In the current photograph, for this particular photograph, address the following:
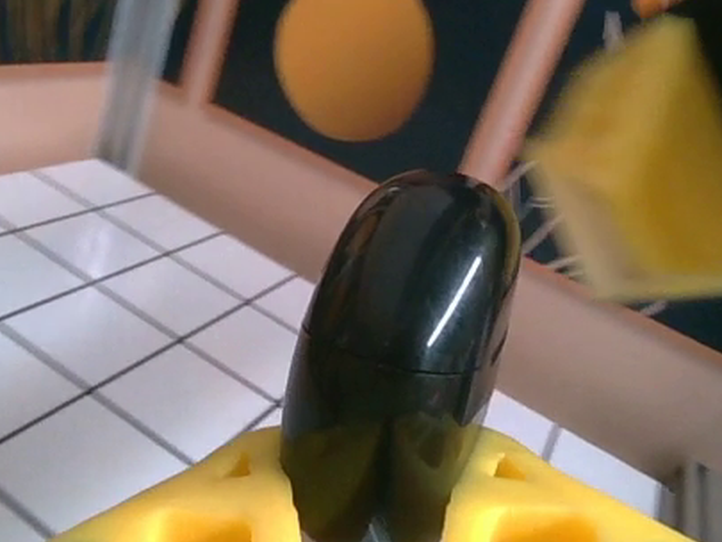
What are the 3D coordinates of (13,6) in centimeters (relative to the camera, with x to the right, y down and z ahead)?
(-33.6, -25.5, 65.5)

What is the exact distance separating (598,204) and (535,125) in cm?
60.1

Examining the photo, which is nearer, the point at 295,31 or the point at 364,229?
the point at 364,229

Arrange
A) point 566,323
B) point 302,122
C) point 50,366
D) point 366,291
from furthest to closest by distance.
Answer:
point 302,122 → point 566,323 → point 50,366 → point 366,291

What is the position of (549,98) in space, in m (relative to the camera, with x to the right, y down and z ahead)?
(0.180, -0.164, 0.663)

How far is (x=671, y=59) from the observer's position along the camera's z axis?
4.95 inches

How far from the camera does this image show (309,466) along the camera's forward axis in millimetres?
75

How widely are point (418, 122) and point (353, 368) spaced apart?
67.5 centimetres

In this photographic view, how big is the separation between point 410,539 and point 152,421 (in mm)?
451

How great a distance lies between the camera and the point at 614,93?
127mm

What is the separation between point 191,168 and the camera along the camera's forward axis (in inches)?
33.44

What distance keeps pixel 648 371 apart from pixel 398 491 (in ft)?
2.242

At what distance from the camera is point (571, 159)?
0.381ft

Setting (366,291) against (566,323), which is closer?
(366,291)

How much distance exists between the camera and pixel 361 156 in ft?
2.486

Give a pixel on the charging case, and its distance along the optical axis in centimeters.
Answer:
(400, 361), 6.9 centimeters

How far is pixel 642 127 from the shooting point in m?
0.111

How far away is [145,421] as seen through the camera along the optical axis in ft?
1.621
